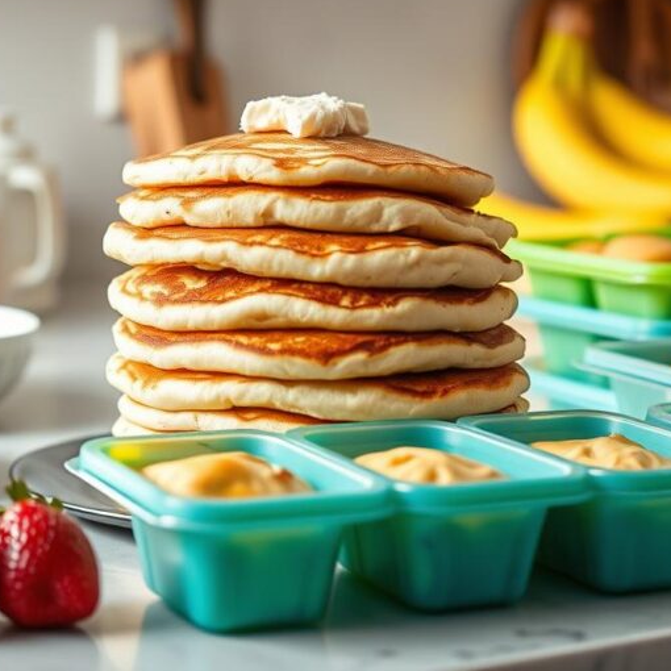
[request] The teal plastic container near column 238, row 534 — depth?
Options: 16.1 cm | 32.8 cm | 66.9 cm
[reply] 66.9 cm
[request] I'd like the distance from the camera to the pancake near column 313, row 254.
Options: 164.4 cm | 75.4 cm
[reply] 75.4 cm
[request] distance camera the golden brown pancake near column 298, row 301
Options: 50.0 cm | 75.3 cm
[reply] 75.3 cm
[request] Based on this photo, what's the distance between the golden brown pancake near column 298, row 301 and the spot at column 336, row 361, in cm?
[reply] 2.2 cm
